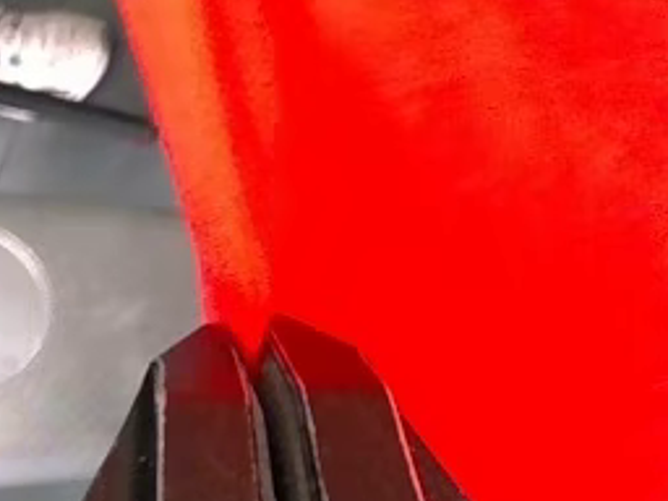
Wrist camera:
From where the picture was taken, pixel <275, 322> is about 89 millimetres away.
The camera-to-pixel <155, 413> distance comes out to 74 millimetres.
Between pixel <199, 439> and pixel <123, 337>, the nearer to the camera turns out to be pixel <199, 439>.
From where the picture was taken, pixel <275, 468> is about 73 millimetres away.
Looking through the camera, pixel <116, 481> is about 69 millimetres away.
